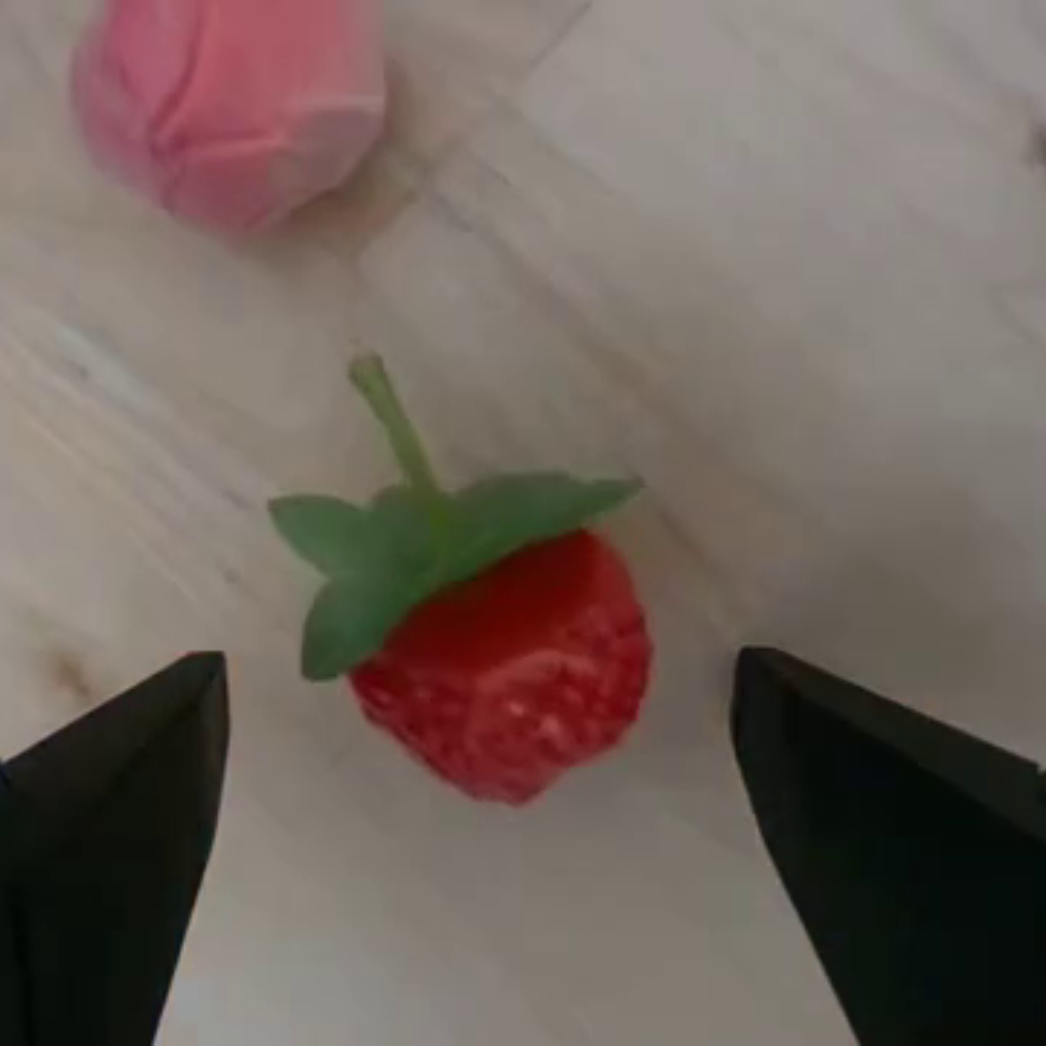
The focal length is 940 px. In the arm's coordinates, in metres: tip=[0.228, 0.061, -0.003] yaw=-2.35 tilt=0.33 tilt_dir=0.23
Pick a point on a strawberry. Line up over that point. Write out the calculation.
Strawberry: at (492, 631)
Spot straight below the gripper: (477, 689)
Gap right in the image ~ 0.004 m
Gap up in the image ~ 0.011 m
Image right, in the arm's axes = (cos(yaw), sin(yaw)) = (cos(-2.35), sin(-2.35)) = (-0.703, -0.711)
Image up, in the arm's axes = (-sin(yaw), cos(yaw)) = (0.711, -0.703)
Move = gap right * image right + gap up * image up = 0.004 * (-0.703, -0.711) + 0.011 * (0.711, -0.703) = (0.005, -0.011) m
Target = tip + move = (0.228, 0.061) + (0.005, -0.011) = (0.233, 0.050) m
Length of the move = sqrt(0.005**2 + (-0.011)**2) = 0.012 m
Lined up to begin with (within 0.02 m)? 0.012 < 0.02, so yes
